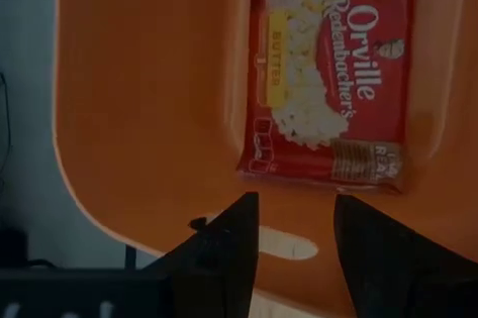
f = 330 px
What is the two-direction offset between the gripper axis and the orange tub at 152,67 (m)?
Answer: left by 0.079m / up by 0.038m
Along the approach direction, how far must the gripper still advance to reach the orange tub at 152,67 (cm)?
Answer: 9.5cm
